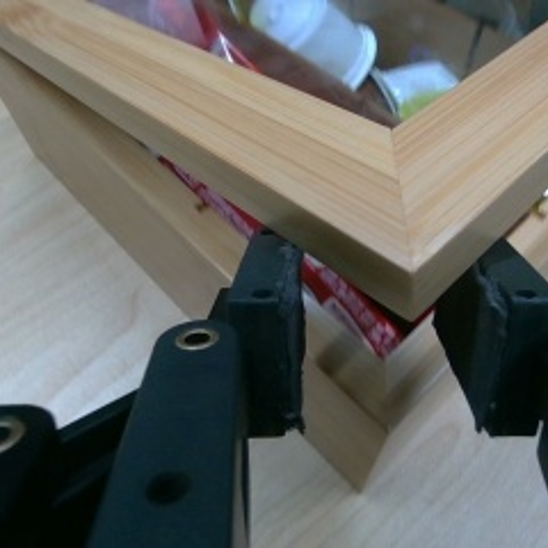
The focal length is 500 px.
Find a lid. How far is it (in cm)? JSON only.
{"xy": [286, 26], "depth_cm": 19.6}
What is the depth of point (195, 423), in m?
0.058
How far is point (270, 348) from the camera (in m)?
0.079
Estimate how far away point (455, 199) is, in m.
0.085
